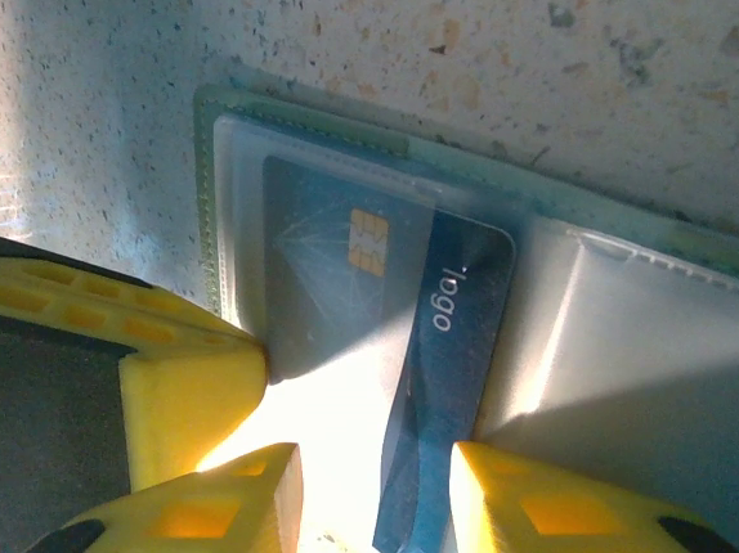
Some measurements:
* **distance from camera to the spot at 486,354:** 8.4 centimetres
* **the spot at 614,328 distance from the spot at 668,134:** 2.7 centimetres
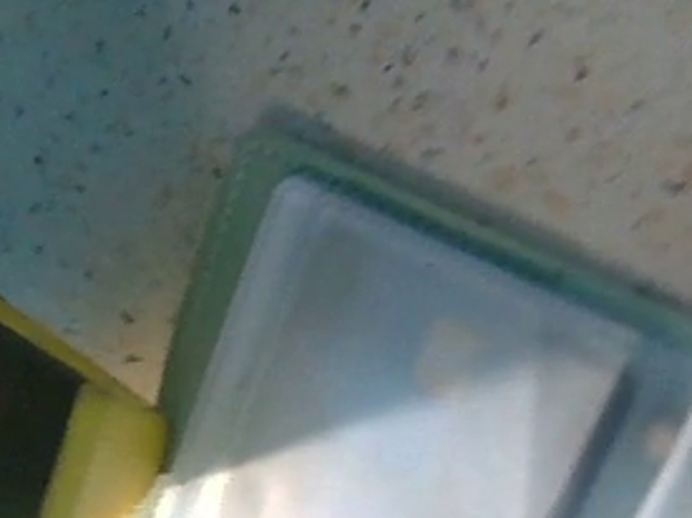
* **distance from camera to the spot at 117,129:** 18.5 centimetres
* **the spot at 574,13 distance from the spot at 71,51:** 9.6 centimetres
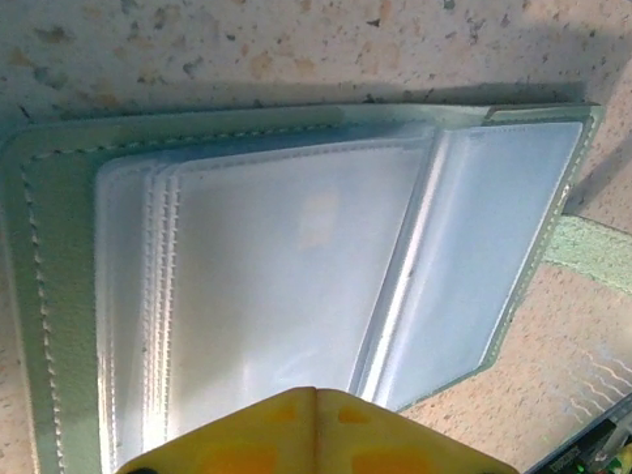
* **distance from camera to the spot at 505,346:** 22.0 centimetres
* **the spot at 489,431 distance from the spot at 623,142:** 16.0 centimetres
